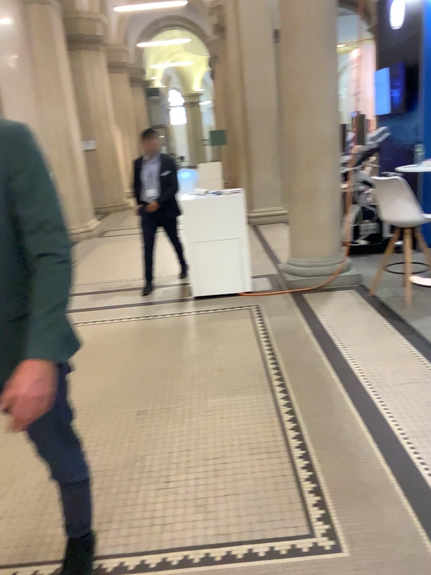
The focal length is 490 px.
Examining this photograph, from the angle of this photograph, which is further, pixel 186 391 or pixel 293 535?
pixel 186 391

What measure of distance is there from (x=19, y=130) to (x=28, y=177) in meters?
0.14

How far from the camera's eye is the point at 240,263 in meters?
4.86

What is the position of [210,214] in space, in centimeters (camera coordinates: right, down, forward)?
(-5, -69, 470)

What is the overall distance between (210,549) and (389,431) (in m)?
1.10

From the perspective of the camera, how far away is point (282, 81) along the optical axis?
4.56 m

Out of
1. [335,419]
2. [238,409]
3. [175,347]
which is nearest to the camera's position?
[335,419]

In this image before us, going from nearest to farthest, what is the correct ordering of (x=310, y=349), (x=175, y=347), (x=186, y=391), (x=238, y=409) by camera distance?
(x=238, y=409) → (x=186, y=391) → (x=310, y=349) → (x=175, y=347)

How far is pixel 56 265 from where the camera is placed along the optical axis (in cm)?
129

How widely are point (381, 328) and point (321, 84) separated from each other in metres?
2.28

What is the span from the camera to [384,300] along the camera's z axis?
4.31 metres

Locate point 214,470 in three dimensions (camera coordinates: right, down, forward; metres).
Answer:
(0.00, 0.85, 2.31)

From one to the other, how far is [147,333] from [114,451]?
1.67 metres

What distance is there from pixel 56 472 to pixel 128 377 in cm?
172

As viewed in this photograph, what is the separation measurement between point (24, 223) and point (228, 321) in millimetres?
2997

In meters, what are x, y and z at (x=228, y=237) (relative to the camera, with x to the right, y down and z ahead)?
(0.13, -0.48, 4.75)

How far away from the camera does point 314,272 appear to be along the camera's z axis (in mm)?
4964

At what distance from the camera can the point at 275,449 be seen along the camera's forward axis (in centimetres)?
242

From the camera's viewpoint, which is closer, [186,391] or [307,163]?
[186,391]

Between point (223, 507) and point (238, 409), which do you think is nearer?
point (223, 507)

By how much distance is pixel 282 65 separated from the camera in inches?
177

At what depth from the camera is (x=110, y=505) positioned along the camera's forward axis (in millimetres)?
2153

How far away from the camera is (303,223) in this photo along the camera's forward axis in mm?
4836
